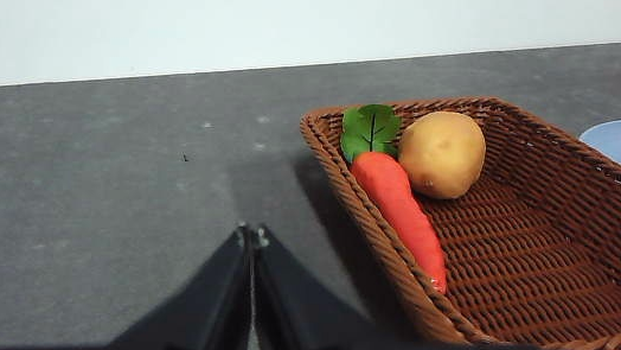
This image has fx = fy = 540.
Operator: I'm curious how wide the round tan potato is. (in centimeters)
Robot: 6.1
